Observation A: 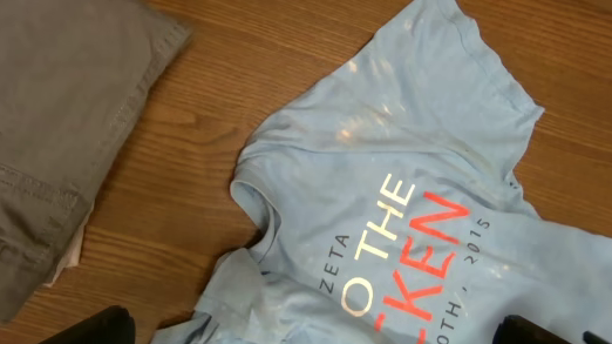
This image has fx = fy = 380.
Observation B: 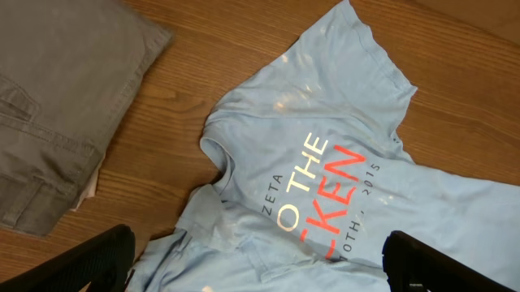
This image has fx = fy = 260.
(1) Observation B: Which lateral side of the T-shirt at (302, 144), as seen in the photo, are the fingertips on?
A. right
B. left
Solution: B. left
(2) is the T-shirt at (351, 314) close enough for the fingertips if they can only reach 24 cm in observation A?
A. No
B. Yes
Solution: A. No
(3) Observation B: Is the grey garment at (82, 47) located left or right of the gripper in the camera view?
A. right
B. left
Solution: B. left
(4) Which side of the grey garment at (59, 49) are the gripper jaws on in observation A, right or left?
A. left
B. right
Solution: B. right
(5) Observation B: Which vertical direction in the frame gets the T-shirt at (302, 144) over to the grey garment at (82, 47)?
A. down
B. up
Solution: B. up
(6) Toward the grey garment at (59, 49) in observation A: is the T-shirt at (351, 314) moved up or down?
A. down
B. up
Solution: B. up
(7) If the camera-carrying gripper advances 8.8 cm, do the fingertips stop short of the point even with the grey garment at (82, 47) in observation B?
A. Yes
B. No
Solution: A. Yes
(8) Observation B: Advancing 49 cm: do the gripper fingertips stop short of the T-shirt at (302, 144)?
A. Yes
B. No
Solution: B. No
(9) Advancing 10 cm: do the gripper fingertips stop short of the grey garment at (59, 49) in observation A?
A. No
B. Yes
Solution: B. Yes
